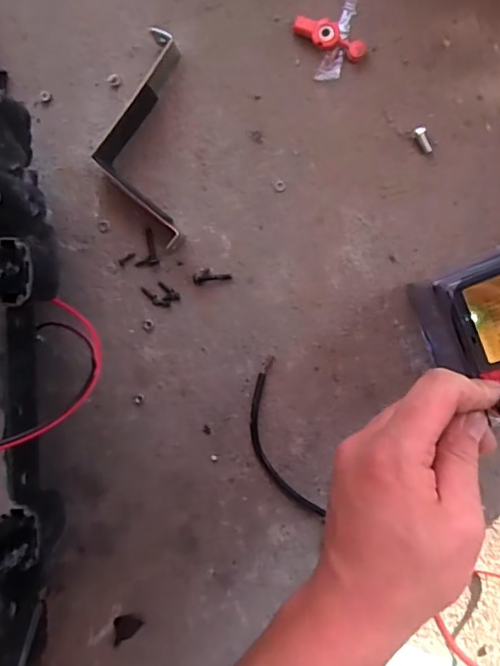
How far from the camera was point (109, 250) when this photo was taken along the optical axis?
14.35 inches

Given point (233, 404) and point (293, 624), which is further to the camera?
point (233, 404)

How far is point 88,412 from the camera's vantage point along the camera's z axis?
0.378 metres

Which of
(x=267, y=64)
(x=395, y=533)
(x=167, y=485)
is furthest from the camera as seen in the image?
(x=167, y=485)

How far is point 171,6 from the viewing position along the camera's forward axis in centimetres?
33.9

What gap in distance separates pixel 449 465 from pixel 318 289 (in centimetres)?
14.9

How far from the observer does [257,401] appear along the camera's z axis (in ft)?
1.199

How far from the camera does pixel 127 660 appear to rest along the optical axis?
39.5 centimetres

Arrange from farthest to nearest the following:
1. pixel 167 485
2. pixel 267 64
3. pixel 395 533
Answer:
pixel 167 485 → pixel 267 64 → pixel 395 533

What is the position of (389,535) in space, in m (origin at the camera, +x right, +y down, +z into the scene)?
(0.061, 0.089, 0.229)

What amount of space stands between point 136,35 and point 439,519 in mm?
339

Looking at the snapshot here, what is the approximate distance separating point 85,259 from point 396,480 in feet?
0.831

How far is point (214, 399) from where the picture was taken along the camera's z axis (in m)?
0.371

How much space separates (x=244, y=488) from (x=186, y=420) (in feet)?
0.212

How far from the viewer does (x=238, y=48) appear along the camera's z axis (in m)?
0.341

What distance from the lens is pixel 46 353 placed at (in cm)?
37.3

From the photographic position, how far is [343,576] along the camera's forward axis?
9.42 inches

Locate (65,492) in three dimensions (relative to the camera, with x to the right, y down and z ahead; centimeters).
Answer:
(-13.5, 11.7, 38.4)

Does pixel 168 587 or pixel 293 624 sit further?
pixel 168 587

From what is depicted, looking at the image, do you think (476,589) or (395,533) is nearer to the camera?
(395,533)

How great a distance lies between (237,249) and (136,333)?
3.63 inches

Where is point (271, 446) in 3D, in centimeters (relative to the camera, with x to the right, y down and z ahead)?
(1.5, 8.0, 37.0)
